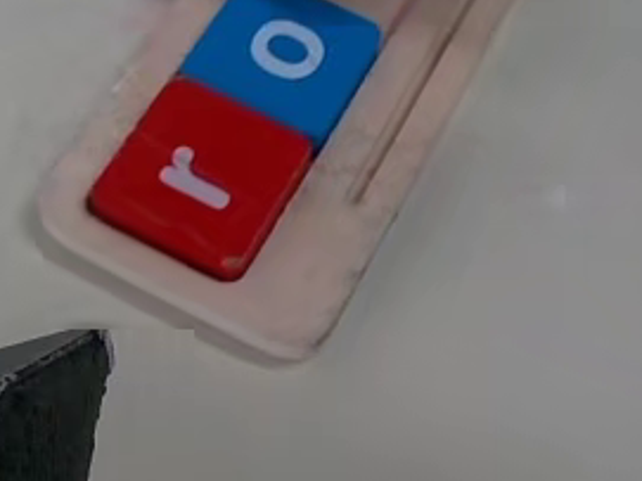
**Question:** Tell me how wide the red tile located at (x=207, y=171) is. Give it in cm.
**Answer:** 3.2 centimetres

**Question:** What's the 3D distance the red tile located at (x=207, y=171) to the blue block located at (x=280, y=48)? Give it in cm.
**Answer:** 3.3 centimetres

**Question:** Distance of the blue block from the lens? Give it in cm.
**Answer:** 19.2 centimetres

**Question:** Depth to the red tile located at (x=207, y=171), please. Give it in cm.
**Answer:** 17.7 centimetres

